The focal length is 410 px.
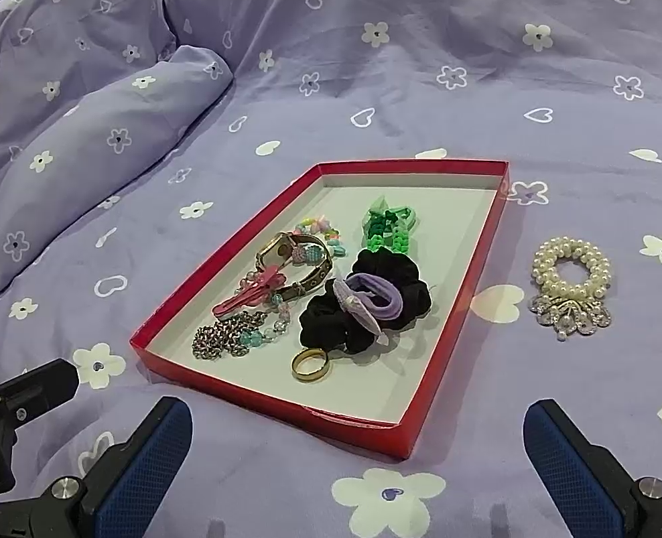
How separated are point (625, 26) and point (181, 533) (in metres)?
0.68

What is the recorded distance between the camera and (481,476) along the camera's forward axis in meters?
0.15

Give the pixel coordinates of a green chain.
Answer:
(385, 230)

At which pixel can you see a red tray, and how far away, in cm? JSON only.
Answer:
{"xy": [453, 333], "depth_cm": 21.8}

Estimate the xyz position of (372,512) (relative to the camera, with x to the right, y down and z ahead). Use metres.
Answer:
(0.014, 0.091, 0.134)

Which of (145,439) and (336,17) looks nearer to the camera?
(145,439)

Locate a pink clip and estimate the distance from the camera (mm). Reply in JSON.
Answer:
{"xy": [248, 293], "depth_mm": 292}

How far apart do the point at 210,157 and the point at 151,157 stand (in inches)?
5.51

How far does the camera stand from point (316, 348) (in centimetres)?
24.9

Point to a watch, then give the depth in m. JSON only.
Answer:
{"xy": [296, 253], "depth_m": 0.345}

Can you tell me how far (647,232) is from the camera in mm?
248

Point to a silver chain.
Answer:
[225, 335]

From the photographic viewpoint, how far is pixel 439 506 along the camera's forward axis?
13.2 centimetres

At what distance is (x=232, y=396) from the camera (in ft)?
0.70

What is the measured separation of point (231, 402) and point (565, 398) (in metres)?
0.18

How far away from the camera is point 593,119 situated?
381 mm

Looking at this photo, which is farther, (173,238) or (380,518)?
(173,238)

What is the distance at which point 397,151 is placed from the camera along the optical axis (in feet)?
1.57

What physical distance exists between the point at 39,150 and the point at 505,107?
70.9cm

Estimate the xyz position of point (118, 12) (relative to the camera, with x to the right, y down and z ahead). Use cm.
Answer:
(-50.1, -59.6, 72.7)

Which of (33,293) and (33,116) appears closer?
(33,293)

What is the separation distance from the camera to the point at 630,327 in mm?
192

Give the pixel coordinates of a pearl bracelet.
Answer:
(571, 283)
